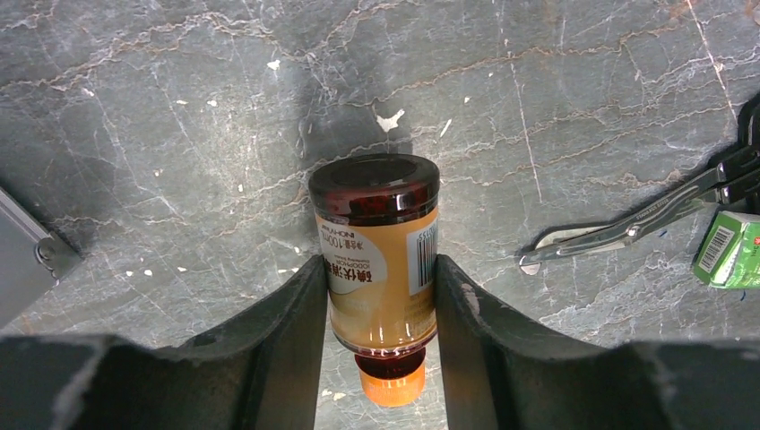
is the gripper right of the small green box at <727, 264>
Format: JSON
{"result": false}

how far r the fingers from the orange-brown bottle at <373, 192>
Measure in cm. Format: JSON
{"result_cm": 4.2}

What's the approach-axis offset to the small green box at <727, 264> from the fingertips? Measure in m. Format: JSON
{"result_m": 0.014}

